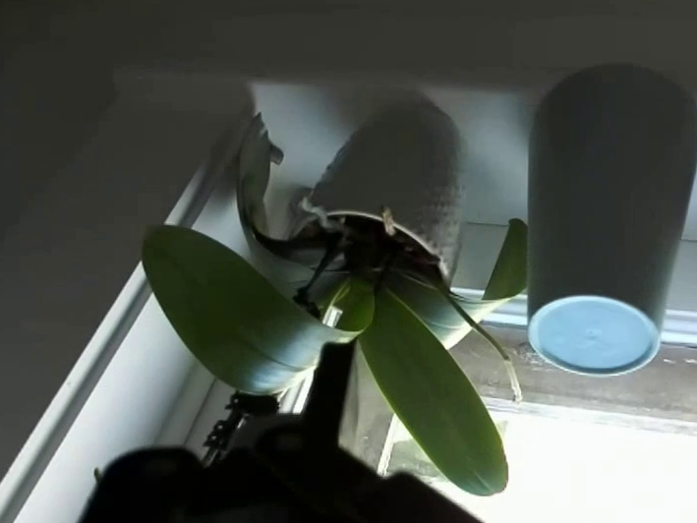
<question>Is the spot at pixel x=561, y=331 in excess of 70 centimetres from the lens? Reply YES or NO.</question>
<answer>NO</answer>
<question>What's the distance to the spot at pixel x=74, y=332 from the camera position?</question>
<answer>34.2 centimetres</answer>
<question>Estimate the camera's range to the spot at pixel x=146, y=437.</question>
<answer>37.6 centimetres</answer>
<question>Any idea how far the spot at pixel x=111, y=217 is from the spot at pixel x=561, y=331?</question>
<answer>24.1 centimetres</answer>
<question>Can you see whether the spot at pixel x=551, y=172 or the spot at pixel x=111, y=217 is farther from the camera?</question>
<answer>The spot at pixel x=111, y=217</answer>
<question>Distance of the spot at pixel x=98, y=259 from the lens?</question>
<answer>37.3 centimetres</answer>
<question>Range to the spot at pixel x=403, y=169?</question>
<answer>36.4 centimetres</answer>
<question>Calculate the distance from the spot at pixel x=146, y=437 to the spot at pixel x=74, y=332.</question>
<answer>7.0 centimetres</answer>
